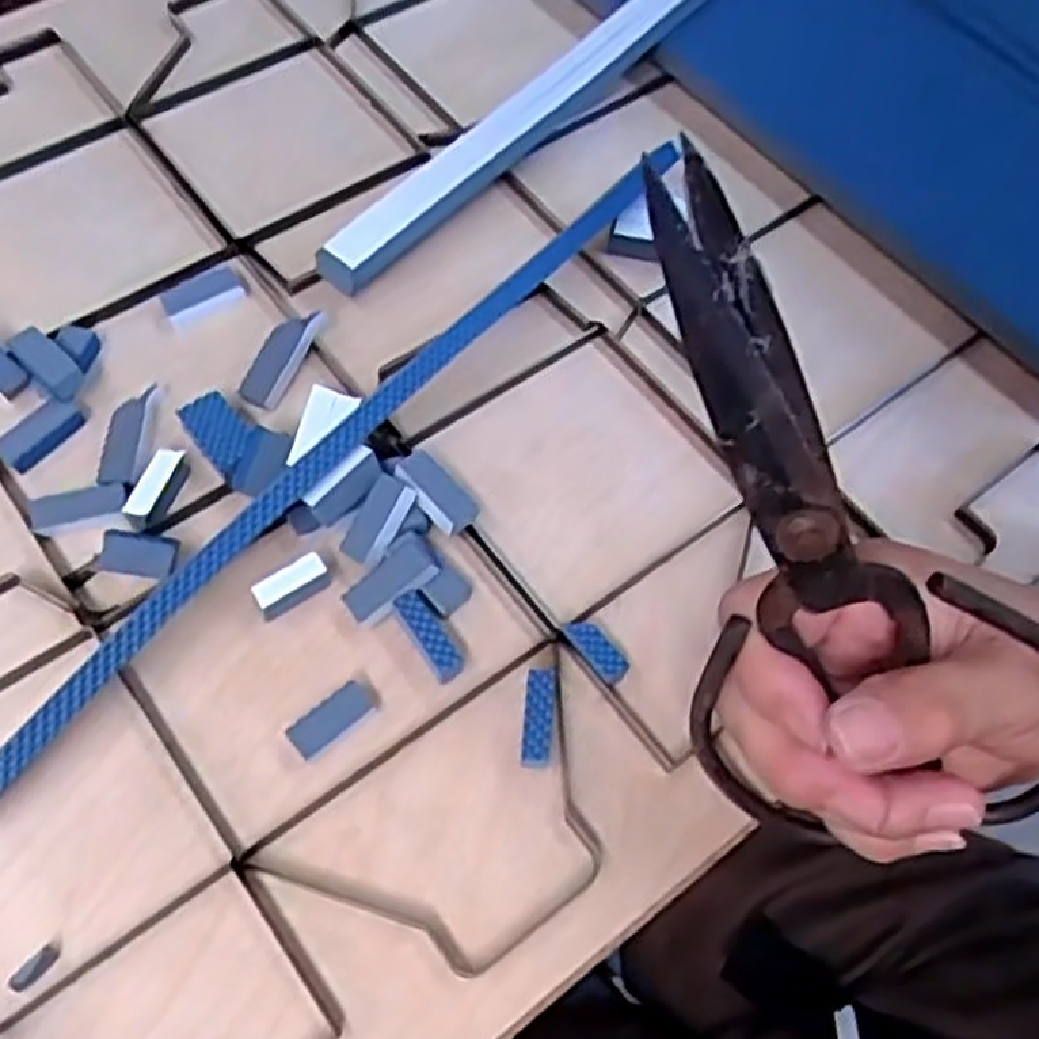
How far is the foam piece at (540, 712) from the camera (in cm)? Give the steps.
Edges: (543, 668), (535, 768)
Actual size ≈ 3.1 cm
Size in pixels = √((543 - 535)² + (768 - 668)²) = 100 px
Focal length ≈ 1020 px
Depth = focal length × actual size / size in pixels = 1020 × 3.1 / 100 = 31.6 cm
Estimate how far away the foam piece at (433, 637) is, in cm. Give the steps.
Edges: (404, 594), (458, 674)
Actual size ≈ 3.0 cm
Size in pixels = √((458 - 404)² + (674 - 594)²) = 97 px
Depth = focal length × actual size / size in pixels = 1020 × 3.0 / 97 = 31.5 cm
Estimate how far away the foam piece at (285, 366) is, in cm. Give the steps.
Edges: (318, 311), (263, 409)
Actual size ≈ 4.0 cm
Size in pixels = √((318 - 263)² + (409 - 311)²) = 112 px
Depth = focal length × actual size / size in pixels = 1020 × 4.0 / 112 = 36.4 cm
